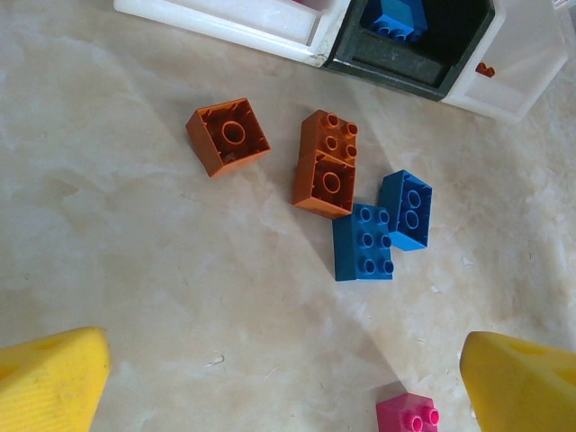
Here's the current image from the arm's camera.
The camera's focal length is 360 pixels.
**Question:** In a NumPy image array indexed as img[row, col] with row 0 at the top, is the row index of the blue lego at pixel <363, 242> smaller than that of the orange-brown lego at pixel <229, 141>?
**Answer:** no

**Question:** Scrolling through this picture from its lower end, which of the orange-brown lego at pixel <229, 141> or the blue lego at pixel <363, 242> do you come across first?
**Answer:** the blue lego

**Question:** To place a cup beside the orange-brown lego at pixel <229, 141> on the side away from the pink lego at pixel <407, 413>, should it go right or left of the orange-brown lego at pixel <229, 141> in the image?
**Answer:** left

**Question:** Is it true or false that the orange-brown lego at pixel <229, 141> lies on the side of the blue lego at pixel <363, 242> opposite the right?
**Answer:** true

